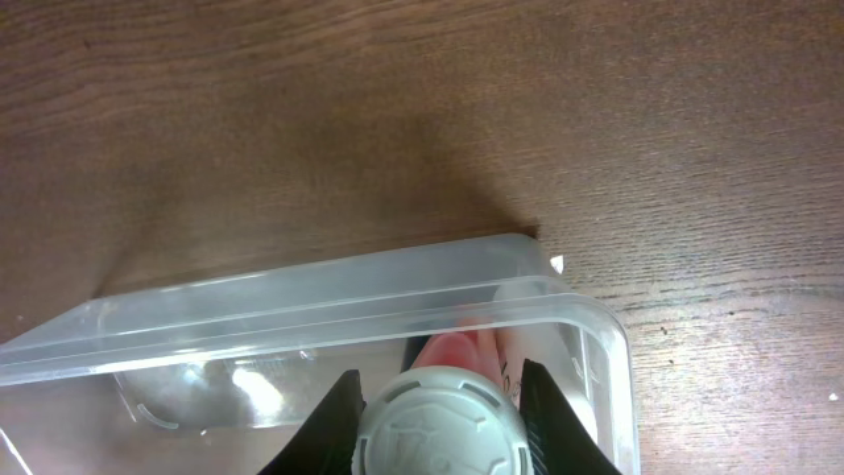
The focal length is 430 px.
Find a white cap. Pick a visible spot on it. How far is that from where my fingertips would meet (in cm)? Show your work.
Where the fingertips would meet: at (417, 393), depth ≈ 9.5 cm
White cap: at (441, 426), depth ≈ 7.3 cm
Ahead = object depth - fingertip depth = 7.3 - 9.5 = -2.2 cm
Right of the fingertips ≈ 0.4 cm
Down from the fingertips ≈ -0.2 cm
Straight-line distance = √(ahead² + right² + down²) = √((-2.2)² + 0.4² + (-0.2)²) = 2.2 cm
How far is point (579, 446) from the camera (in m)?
0.062
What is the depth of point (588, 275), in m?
0.230
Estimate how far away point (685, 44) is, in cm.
18.8
